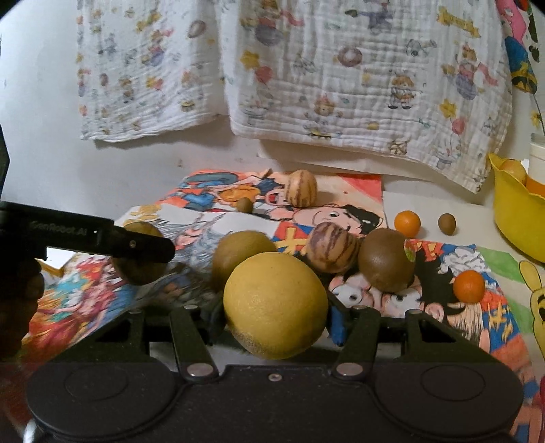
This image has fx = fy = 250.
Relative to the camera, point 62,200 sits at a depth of 32.1 inches.
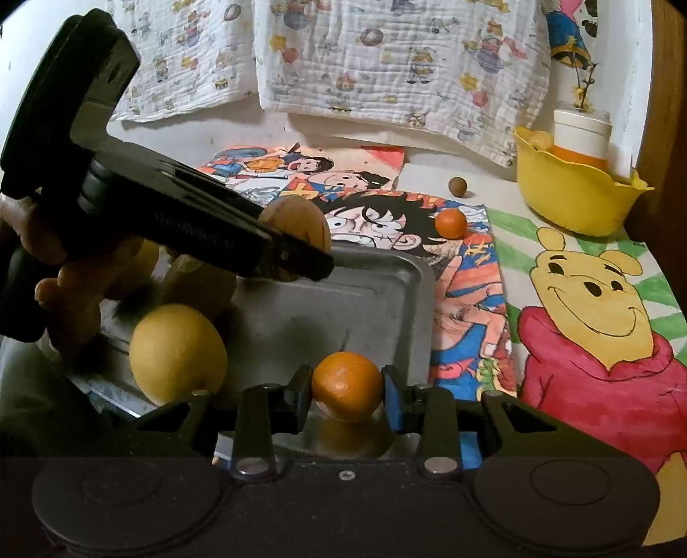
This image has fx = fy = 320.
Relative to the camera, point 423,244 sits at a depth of 12.4 inches.
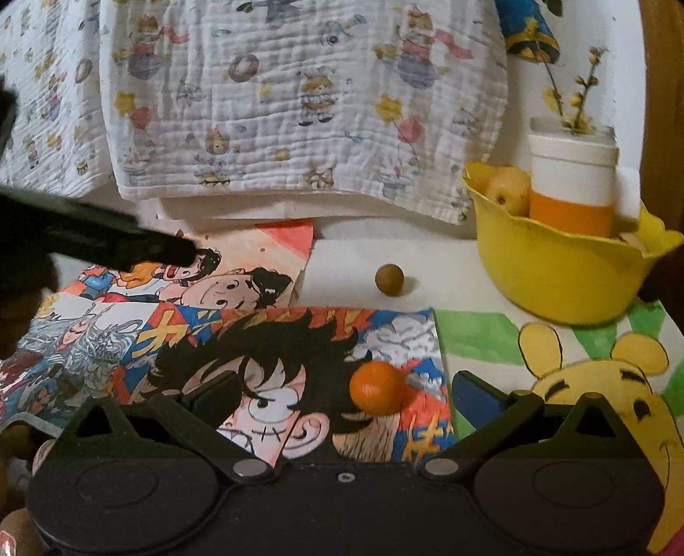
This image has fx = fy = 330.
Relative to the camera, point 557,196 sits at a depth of 8.3 inches.
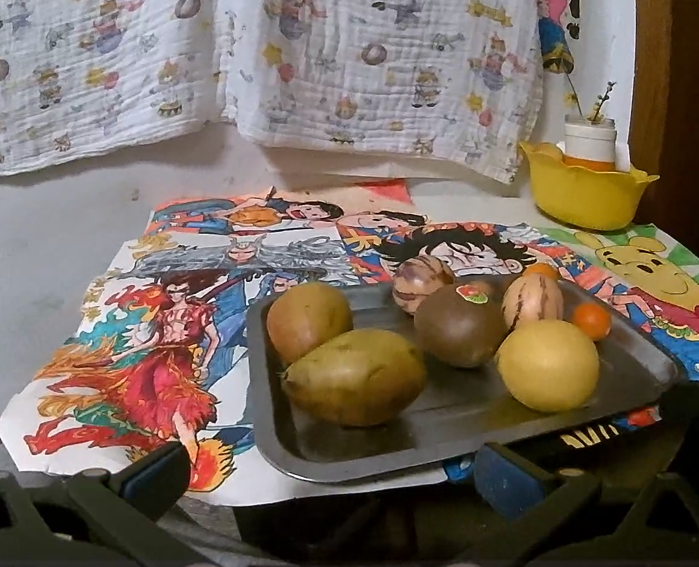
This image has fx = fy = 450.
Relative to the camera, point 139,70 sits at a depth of 20.7 inches.
